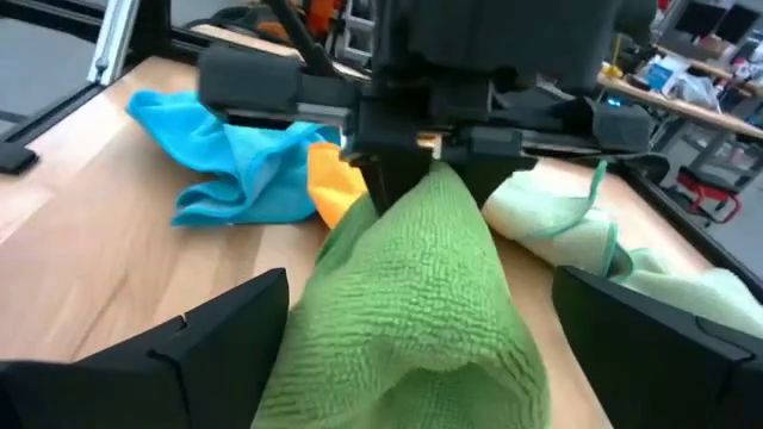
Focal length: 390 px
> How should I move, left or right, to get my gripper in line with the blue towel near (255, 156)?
left
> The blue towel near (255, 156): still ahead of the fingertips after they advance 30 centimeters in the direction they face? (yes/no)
No
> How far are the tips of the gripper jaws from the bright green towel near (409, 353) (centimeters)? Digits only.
2.7
